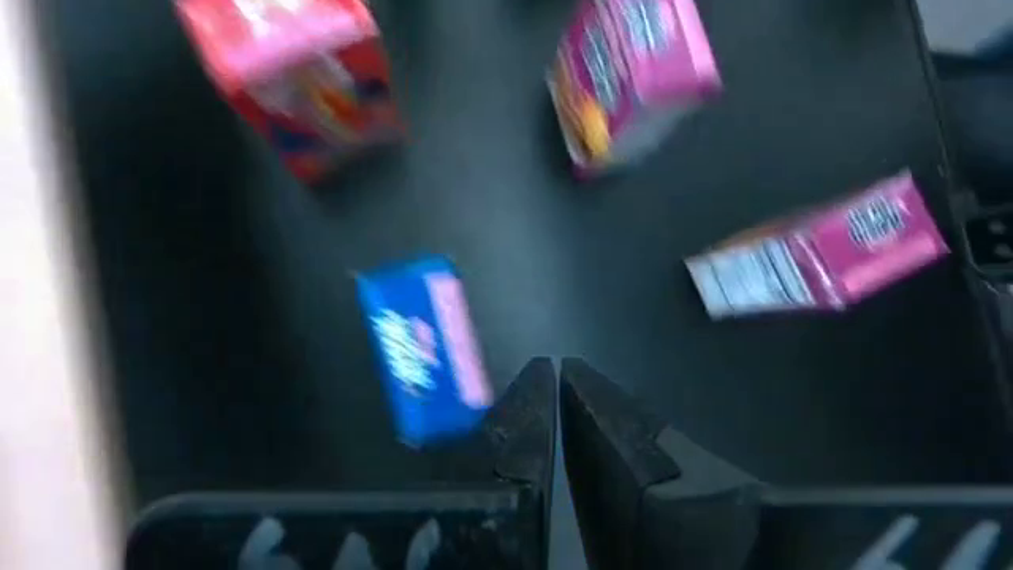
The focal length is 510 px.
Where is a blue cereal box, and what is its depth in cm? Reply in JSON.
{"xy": [413, 301], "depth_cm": 20.7}
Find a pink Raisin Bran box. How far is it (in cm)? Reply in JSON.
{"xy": [811, 262], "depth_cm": 23.8}
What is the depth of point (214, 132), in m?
0.32
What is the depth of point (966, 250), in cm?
37.8
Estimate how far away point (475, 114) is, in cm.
34.4
